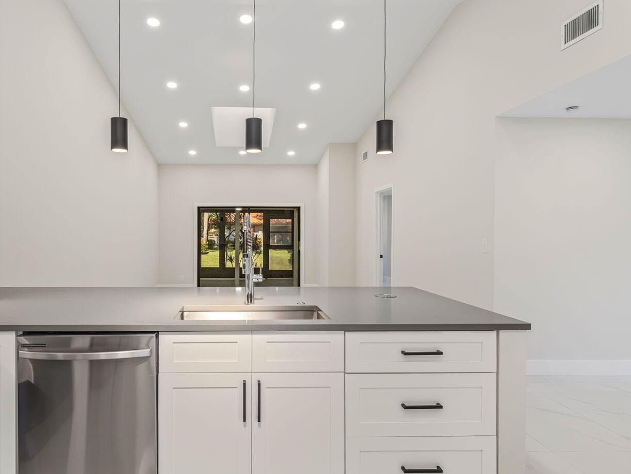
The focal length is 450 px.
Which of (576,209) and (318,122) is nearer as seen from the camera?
(576,209)

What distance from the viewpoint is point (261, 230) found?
9.99 metres

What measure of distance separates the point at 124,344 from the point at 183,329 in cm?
25

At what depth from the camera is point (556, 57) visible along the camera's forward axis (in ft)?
11.7

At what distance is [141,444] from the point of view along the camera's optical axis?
1.84 meters

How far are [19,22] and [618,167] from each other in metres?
5.24

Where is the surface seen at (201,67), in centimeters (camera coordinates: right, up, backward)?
(-145, 211, -551)

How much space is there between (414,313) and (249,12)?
3662mm

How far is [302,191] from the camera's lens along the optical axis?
390 inches

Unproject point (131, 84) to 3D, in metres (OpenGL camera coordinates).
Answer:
(-2.48, 2.03, -5.76)

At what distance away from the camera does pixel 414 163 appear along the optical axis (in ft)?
19.4

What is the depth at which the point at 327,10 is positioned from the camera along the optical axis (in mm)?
4655

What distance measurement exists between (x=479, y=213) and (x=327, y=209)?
4.46 meters

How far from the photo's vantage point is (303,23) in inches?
190

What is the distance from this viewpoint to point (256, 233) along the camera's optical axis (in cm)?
995

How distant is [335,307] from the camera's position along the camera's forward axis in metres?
2.41

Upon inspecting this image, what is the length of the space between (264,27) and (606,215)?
377 cm

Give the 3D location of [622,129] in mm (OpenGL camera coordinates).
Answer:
(2719, 970, -4552)

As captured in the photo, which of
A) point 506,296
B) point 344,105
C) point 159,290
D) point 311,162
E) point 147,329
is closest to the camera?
point 147,329

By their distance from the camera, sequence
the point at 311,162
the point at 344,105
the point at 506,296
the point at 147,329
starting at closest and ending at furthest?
the point at 147,329 → the point at 506,296 → the point at 344,105 → the point at 311,162

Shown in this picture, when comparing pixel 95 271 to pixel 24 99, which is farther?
pixel 95 271

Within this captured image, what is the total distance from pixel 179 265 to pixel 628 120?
7.74 metres

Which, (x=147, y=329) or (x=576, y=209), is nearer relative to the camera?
(x=147, y=329)
